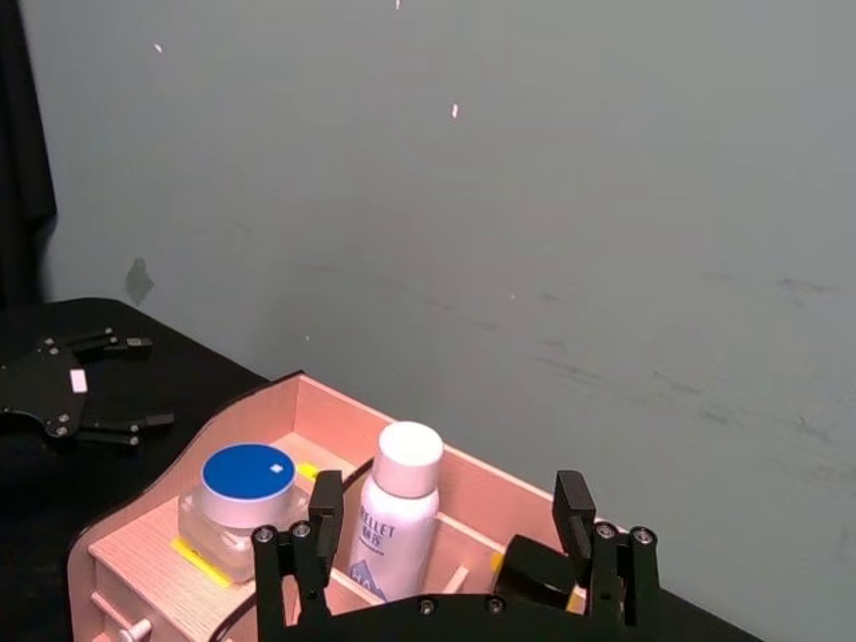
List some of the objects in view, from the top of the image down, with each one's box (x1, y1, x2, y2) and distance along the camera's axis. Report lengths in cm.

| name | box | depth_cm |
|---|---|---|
| pink wooden organizer box | [68, 374, 560, 642] | 29.3 |
| white bottle | [349, 421, 443, 602] | 27.1 |
| jar with blue lid | [178, 443, 309, 583] | 29.4 |

